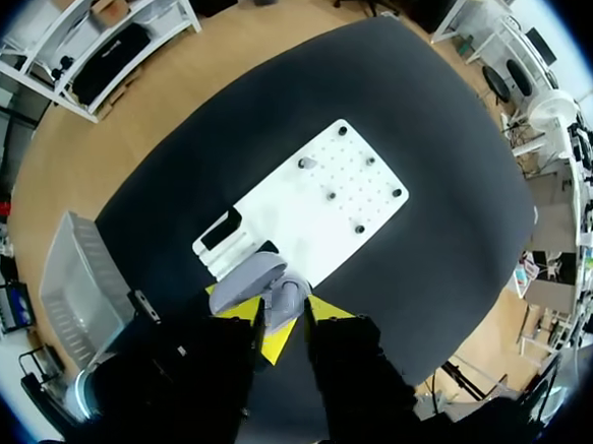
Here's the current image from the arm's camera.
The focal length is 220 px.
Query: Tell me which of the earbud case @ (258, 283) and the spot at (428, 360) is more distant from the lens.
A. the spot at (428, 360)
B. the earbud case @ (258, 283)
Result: A.
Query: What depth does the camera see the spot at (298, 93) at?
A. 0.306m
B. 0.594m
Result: A.
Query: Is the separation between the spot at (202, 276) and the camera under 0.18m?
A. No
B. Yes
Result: A.
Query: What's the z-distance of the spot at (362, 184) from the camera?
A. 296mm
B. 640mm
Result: A.
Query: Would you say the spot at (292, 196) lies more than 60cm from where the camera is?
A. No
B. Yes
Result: A.
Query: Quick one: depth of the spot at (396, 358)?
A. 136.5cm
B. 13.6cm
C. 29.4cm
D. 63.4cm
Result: C.
